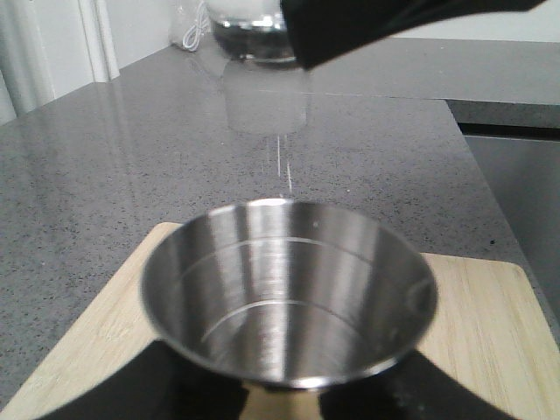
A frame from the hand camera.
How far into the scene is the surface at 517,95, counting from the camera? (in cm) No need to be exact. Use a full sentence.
Looking through the camera, the surface at 517,95 is about 75 cm away.

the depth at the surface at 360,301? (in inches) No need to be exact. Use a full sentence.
The z-distance from the camera to the surface at 360,301 is 5 in.

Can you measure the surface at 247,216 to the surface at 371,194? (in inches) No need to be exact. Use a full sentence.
Measured point to point, the surface at 247,216 and the surface at 371,194 are 13 in apart.

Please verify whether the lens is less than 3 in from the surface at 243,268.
no

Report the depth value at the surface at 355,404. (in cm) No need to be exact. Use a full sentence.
The estimated depth of the surface at 355,404 from the camera is 7 cm.

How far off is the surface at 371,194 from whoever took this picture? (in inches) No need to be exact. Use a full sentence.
Relative to the camera, the surface at 371,194 sits at a depth of 17 in.

